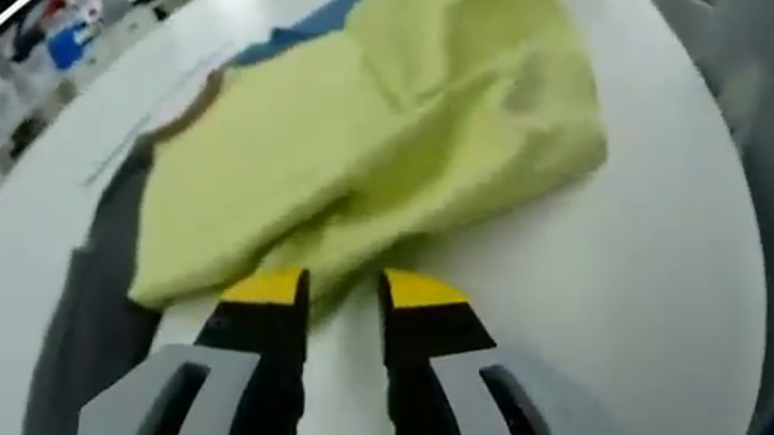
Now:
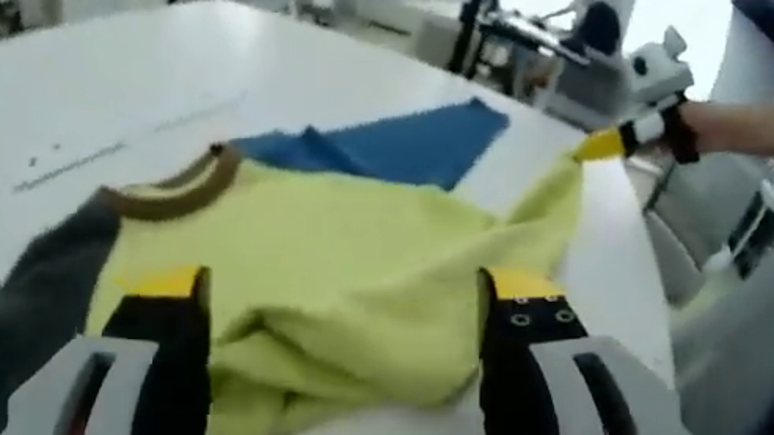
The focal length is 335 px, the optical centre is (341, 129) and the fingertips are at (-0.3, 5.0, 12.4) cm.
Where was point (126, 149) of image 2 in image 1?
[151, 118]
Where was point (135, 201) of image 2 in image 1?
[159, 131]
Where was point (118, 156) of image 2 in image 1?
[147, 122]
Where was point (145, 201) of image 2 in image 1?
[165, 128]
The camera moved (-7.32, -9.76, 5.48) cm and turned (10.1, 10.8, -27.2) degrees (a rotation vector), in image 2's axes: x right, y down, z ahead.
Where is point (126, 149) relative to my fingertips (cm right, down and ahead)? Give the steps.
In image 1: (151, 118)
Lens distortion: too large to triangulate
Depth ~ 27.1 cm
Right of the camera ~ -20.5 cm
Down from the camera ~ 2.0 cm
From the fingertips = (right, down, depth) - fingertips = (-20.5, 2.0, 27.1) - (-0.3, 5.0, 12.4) = (-20.2, -3.0, 14.7) cm
Between the fingers? no
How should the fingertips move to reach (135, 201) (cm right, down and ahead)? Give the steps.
In image 1: (159, 131)
Lens distortion: too large to triangulate
Depth ~ 20.4 cm
Right of the camera ~ -14.8 cm
Down from the camera ~ 5.2 cm
From the fingertips = (right, down, depth) - fingertips = (-14.8, 5.2, 20.4) - (-0.3, 5.0, 12.4) = (-14.5, 0.2, 8.0) cm
Between the fingers? no
